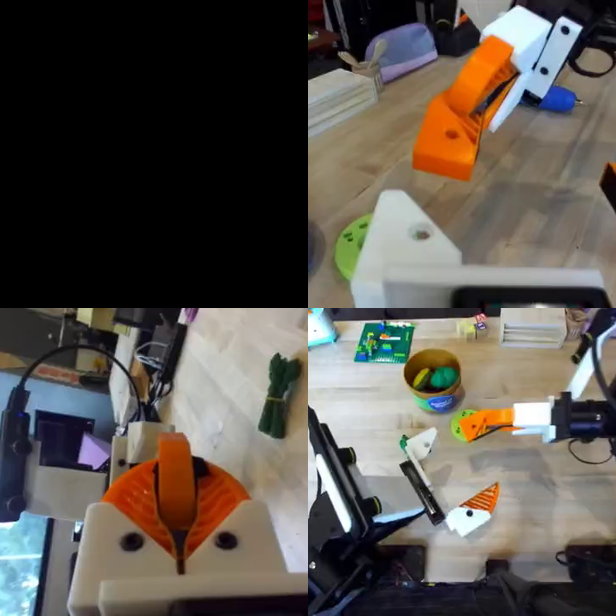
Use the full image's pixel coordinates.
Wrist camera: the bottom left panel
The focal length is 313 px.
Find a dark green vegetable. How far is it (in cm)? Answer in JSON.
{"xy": [277, 392], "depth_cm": 38.3}
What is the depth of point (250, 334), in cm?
51.0
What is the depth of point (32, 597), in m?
3.43
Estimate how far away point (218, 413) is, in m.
0.57
